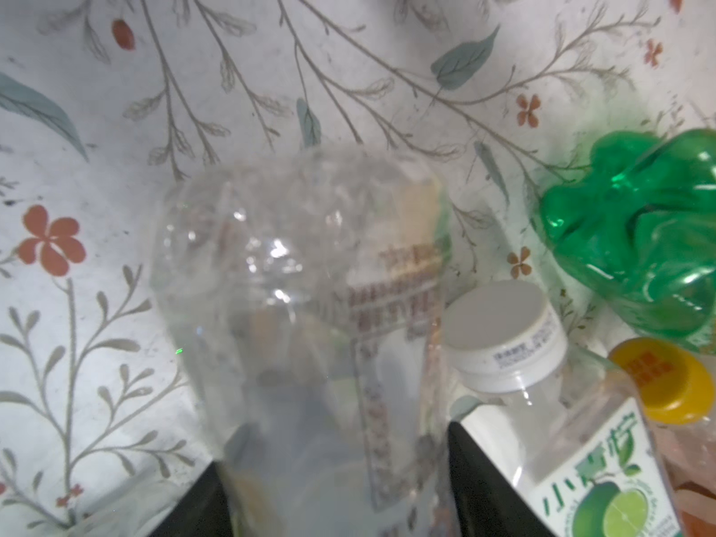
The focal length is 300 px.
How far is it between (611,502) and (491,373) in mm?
78

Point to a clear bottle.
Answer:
(291, 279)

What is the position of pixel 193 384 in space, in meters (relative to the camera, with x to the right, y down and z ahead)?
(-0.060, 0.039, 0.108)

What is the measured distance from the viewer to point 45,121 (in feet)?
0.290

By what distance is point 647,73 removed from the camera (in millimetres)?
150

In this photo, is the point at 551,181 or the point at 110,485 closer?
the point at 110,485

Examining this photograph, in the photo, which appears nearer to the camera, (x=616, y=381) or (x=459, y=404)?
(x=616, y=381)

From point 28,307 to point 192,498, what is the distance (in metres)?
0.082

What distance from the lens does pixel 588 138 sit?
0.145 meters

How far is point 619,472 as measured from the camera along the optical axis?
0.384 ft

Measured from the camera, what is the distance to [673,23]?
15.0 centimetres

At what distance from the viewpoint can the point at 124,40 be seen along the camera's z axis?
9.1 centimetres

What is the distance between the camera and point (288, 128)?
0.353 ft

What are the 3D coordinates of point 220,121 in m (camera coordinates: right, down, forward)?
(-0.047, -0.047, 0.101)

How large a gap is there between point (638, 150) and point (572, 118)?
3.6 cm

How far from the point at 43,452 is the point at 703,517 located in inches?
11.58

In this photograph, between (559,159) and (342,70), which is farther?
(559,159)

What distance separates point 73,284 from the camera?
95 millimetres
